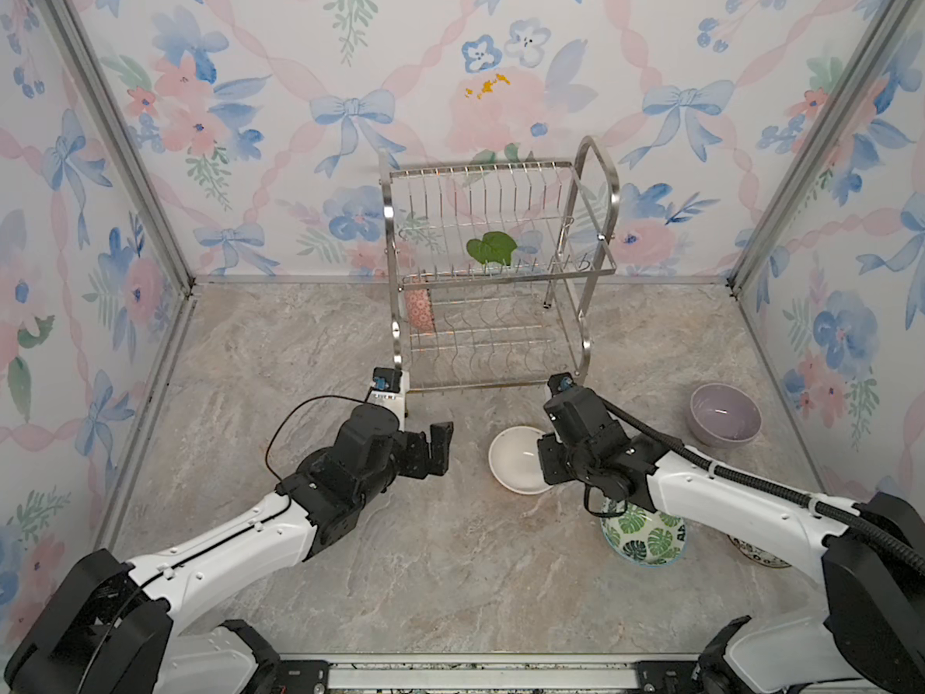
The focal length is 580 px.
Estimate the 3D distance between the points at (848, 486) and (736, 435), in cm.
20.0
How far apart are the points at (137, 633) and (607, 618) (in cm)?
63.6
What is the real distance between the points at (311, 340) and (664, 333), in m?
0.70
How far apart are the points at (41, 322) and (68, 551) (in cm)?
34.7
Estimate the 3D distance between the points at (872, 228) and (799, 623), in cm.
68.0
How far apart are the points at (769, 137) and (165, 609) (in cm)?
113.3
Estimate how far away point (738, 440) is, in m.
0.94
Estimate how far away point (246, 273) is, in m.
1.26
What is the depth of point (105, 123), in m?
0.95
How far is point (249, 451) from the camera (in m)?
0.98
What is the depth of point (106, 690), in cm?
40.6
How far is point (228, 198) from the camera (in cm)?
111.6
